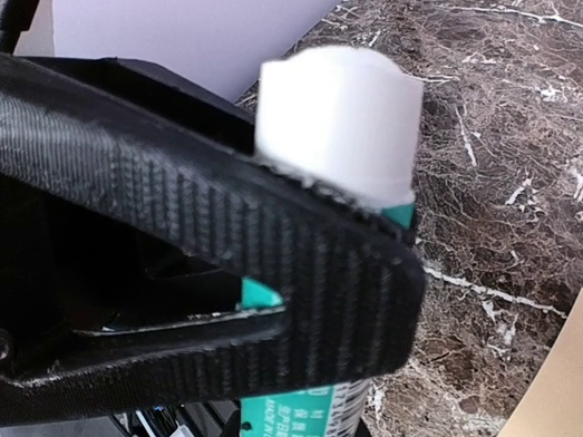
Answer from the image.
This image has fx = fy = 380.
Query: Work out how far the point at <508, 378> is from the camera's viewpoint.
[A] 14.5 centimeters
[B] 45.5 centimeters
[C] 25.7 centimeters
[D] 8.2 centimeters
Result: C
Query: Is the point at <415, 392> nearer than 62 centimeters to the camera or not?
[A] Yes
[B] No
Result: A
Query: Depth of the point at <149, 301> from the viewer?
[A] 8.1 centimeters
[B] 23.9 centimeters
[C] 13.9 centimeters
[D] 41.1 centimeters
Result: A
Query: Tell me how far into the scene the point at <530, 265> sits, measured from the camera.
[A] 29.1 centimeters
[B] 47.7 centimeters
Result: A
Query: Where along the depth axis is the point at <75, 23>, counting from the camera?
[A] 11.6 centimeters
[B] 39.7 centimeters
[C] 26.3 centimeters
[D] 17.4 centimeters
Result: B
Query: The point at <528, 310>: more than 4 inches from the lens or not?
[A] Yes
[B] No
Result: A
